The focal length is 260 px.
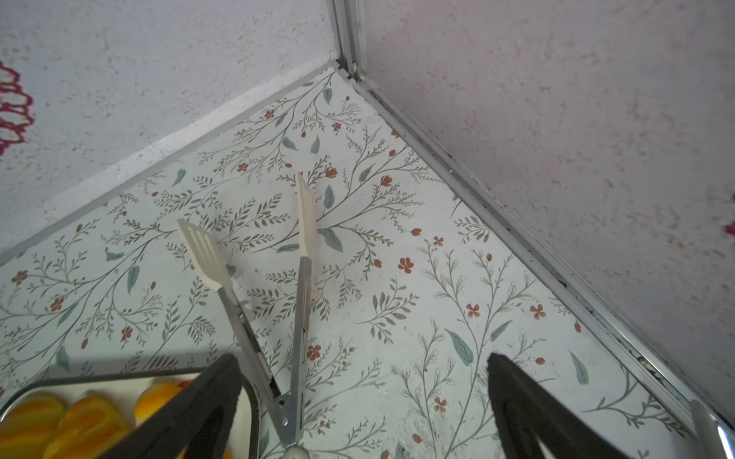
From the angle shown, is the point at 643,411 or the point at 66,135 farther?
the point at 66,135

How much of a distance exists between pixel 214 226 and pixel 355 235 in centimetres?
18.2

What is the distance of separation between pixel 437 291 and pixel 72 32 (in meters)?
0.47

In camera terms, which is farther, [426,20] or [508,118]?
[426,20]

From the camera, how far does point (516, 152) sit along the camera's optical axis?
0.969 ft

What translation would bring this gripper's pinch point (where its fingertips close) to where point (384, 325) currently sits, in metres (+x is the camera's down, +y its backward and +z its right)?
(0.048, -0.170, 0.021)

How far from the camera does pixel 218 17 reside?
1.096 feet

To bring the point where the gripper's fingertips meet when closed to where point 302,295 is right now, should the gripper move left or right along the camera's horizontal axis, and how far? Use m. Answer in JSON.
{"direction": "left", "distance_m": 0.058}

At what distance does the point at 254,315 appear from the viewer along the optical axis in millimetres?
277

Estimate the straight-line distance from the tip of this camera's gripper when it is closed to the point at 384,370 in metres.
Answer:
0.18

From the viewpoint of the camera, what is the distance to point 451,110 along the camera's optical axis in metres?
0.35

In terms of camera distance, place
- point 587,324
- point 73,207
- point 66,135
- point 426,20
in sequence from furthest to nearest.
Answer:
point 73,207, point 66,135, point 426,20, point 587,324

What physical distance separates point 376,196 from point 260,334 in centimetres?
19.7

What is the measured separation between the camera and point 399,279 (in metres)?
0.28

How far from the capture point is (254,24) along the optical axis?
363 mm

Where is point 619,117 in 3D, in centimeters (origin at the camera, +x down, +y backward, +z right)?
(-7.7, -20.0, 19.9)

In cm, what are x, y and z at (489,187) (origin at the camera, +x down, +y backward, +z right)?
(-4.7, -36.2, 17.5)

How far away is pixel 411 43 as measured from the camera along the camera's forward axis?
0.34 metres

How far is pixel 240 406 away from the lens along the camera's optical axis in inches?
9.56

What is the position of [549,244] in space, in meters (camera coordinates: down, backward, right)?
(0.026, -0.321, 0.231)

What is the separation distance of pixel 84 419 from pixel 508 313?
15.98 inches

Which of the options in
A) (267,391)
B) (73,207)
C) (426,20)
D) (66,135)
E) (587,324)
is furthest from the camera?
(73,207)

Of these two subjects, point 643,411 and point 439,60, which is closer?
point 643,411

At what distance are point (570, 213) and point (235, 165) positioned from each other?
419mm

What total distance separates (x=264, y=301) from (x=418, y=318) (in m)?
0.17

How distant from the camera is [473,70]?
286mm

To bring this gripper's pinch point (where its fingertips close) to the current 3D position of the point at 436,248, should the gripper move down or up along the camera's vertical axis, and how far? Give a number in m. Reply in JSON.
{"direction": "up", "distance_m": 0.024}
